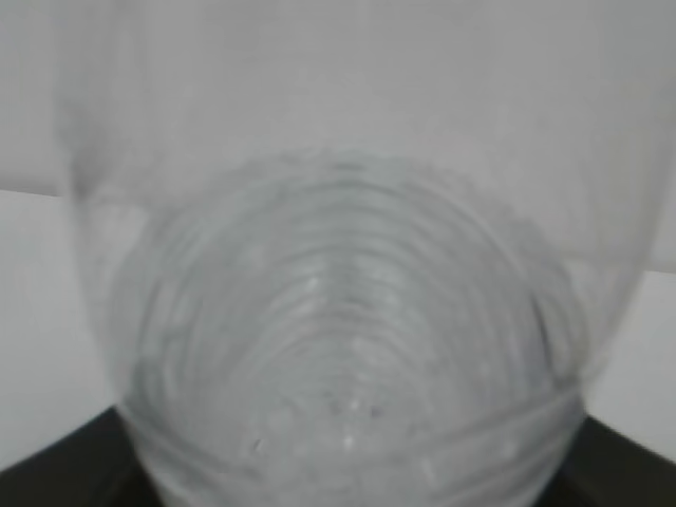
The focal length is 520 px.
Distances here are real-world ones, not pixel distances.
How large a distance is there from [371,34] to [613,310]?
0.913 ft

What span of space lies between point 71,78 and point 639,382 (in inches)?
19.30

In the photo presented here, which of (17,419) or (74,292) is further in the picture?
(74,292)

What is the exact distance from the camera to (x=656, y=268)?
46.2cm

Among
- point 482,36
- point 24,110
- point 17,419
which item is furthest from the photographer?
point 24,110

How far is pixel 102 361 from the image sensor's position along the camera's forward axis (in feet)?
1.109

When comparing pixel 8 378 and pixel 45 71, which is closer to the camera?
pixel 8 378

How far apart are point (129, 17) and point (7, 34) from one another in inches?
4.38

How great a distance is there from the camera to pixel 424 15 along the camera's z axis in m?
0.372

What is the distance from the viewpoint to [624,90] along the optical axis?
1.259 ft

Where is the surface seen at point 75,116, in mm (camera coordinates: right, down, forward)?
(-234, -104, 462)

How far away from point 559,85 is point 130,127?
0.353m

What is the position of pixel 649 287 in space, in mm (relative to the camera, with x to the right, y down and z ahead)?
(251, 44, 425)

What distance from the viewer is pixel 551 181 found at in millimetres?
433

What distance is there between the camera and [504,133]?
41.5cm

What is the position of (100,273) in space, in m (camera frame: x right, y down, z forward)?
(-0.189, 0.031, 0.411)

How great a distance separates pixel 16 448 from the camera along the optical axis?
0.283 metres

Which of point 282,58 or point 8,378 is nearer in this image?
point 8,378

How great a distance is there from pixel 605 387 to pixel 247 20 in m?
0.357

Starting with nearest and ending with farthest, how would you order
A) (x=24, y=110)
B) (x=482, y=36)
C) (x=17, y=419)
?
(x=17, y=419) < (x=482, y=36) < (x=24, y=110)

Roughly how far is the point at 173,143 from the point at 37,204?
15.6cm

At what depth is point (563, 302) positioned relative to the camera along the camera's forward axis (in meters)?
0.403

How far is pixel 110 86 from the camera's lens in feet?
1.443
